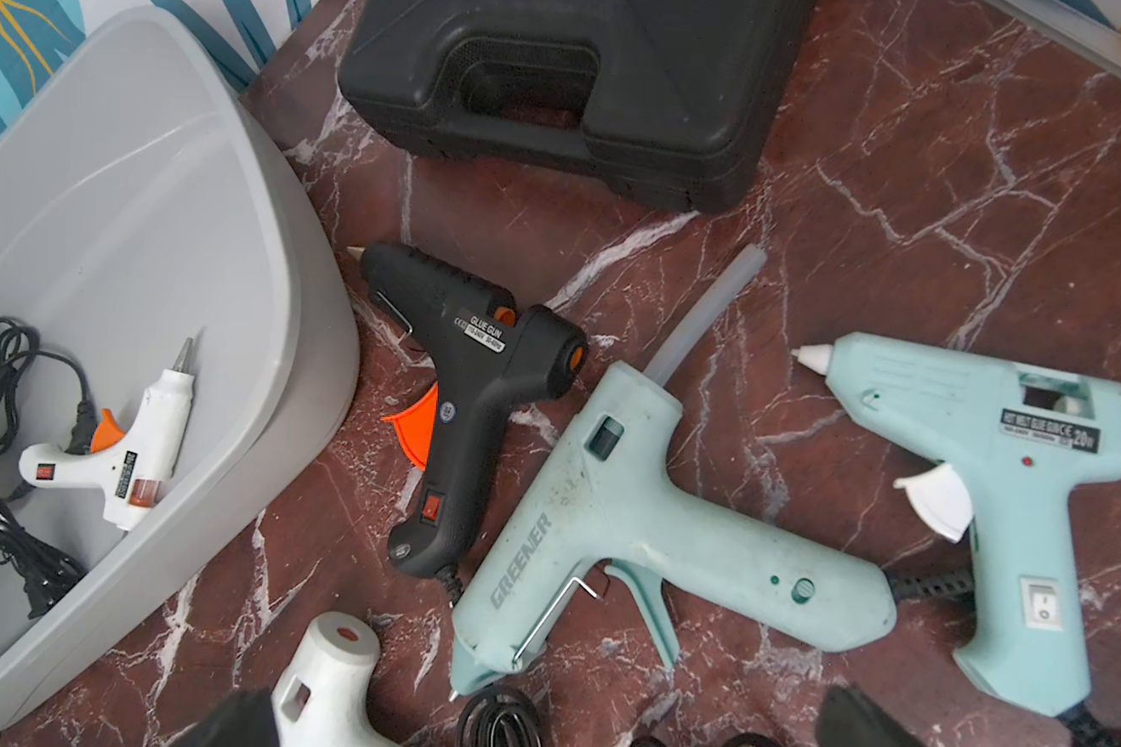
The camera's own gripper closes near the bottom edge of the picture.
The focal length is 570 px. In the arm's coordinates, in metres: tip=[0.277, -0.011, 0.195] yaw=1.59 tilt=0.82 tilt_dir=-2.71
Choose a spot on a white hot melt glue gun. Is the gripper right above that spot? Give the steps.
White hot melt glue gun: at (127, 466)
Where the gripper would land: (704, 620)
Gap right in the image ≈ -0.366 m
Gap up in the image ≈ 0.079 m
Image right, in the arm's axes = (cos(yaw), sin(yaw)) = (cos(1.59), sin(1.59)) = (-0.019, 1.000)
Image up, in the arm's axes = (-sin(yaw), cos(yaw)) = (-1.000, -0.019)
Move = gap right · image right + gap up · image up = -0.366 · (-0.019, 1.000) + 0.079 · (-1.000, -0.019) = (-0.072, -0.368) m
Target = tip + move = (0.277, -0.011) + (-0.072, -0.368) = (0.205, -0.379) m
Distance to move = √((-0.072)² + (-0.368)²) = 0.375 m
Lined up (within 0.02 m)? 0.375 ≥ 0.02, so no
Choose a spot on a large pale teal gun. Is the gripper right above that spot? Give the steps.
Large pale teal gun: at (603, 504)
Where the gripper would land: (704, 620)
Gap right in the image ≈ -0.034 m
Gap up in the image ≈ 0.047 m
Image right, in the arm's axes = (cos(yaw), sin(yaw)) = (cos(1.59), sin(1.59)) = (-0.019, 1.000)
Image up, in the arm's axes = (-sin(yaw), cos(yaw)) = (-1.000, -0.019)
Move = gap right · image right + gap up · image up = -0.034 · (-0.019, 1.000) + 0.047 · (-1.000, -0.019) = (-0.046, -0.035) m
Target = tip + move = (0.277, -0.011) + (-0.046, -0.035) = (0.231, -0.046) m
Distance to move = √((-0.046)² + (-0.035)²) = 0.058 m
Lined up (within 0.02 m)? 0.058 ≥ 0.02, so no
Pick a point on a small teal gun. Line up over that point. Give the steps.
Small teal gun: at (1023, 430)
Where the gripper would land: (704, 620)
Gap right in the image ≈ 0.120 m
Gap up in the image ≈ 0.068 m
Image right, in the arm's axes = (cos(yaw), sin(yaw)) = (cos(1.59), sin(1.59)) = (-0.019, 1.000)
Image up, in the arm's axes = (-sin(yaw), cos(yaw)) = (-1.000, -0.019)
Move = gap right · image right + gap up · image up = 0.120 · (-0.019, 1.000) + 0.068 · (-1.000, -0.019) = (-0.070, 0.119) m
Target = tip + move = (0.277, -0.011) + (-0.070, 0.119) = (0.207, 0.108) m
Distance to move = √((-0.070)² + 0.119²) = 0.138 m
Lined up before the move (within 0.02 m)? 0.138 ≥ 0.02, so no
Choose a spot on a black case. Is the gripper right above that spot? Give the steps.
Black case: at (620, 8)
Where the gripper would land: (704, 620)
Gap right in the image ≈ -0.009 m
Gap up in the image ≈ 0.247 m
Image right, in the arm's axes = (cos(yaw), sin(yaw)) = (cos(1.59), sin(1.59)) = (-0.019, 1.000)
Image up, in the arm's axes = (-sin(yaw), cos(yaw)) = (-1.000, -0.019)
Move = gap right · image right + gap up · image up = -0.009 · (-0.019, 1.000) + 0.247 · (-1.000, -0.019) = (-0.247, -0.014) m
Target = tip + move = (0.277, -0.011) + (-0.247, -0.014) = (0.030, -0.025) m
Distance to move = √((-0.247)² + (-0.014)²) = 0.247 m
Lined up (within 0.02 m)? 0.247 ≥ 0.02, so no
